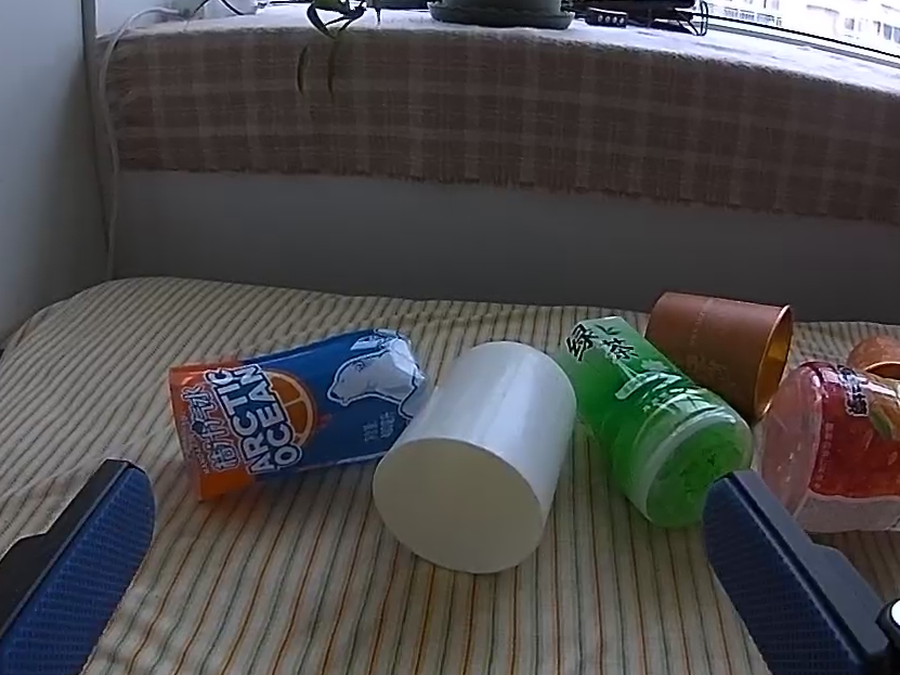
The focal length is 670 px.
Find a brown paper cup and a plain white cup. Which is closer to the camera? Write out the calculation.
Brown paper cup: pixel (734, 347), depth ≈ 35.6 cm
Plain white cup: pixel (464, 489), depth ≈ 25.3 cm
Depths: 25.3 < 35.6
Answer: plain white cup
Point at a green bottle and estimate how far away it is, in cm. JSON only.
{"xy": [668, 436], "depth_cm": 27.3}
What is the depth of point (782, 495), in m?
0.28
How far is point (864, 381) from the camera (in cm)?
26.1
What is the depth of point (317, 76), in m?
0.55
